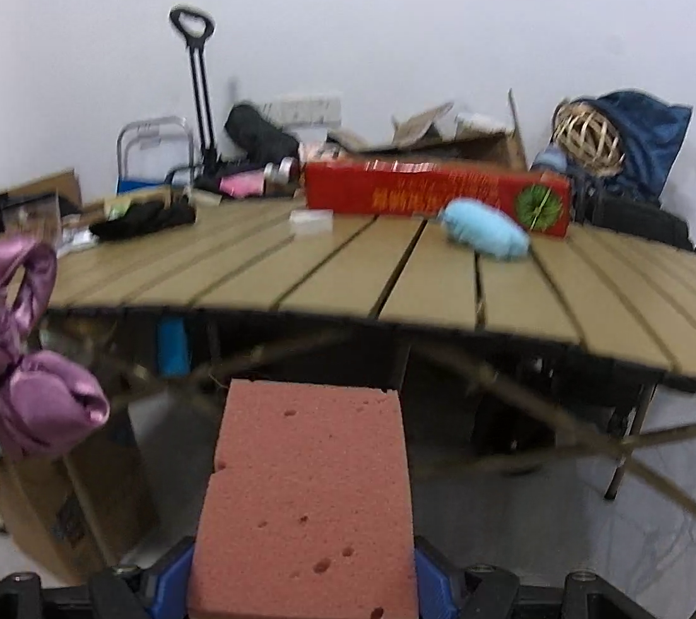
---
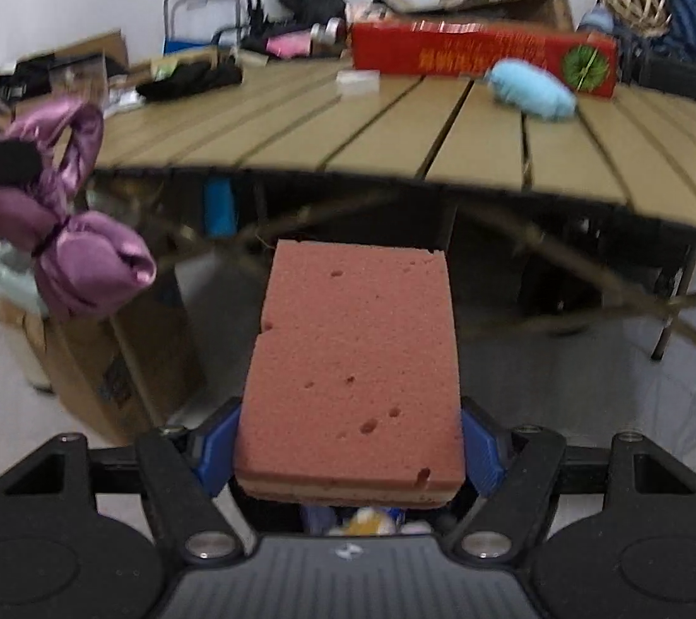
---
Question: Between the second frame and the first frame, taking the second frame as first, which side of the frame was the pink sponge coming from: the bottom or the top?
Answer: the top

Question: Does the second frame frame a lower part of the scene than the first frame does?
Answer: yes

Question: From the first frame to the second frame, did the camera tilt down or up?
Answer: down

